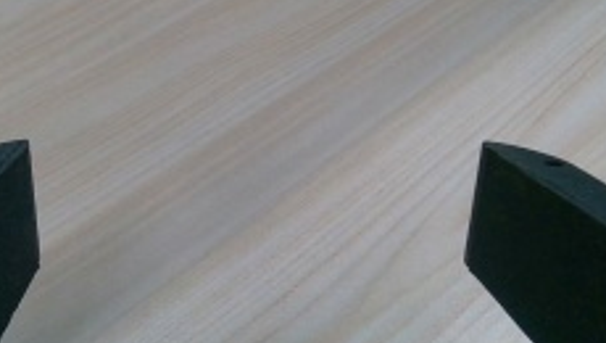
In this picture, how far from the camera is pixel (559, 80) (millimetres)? about 205 millimetres
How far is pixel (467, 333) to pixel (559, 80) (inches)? about 4.0 inches
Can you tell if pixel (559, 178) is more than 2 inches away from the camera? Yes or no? yes
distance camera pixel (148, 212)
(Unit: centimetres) about 15.0 centimetres
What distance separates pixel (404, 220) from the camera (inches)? about 6.4 inches
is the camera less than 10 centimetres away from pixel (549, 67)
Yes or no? no
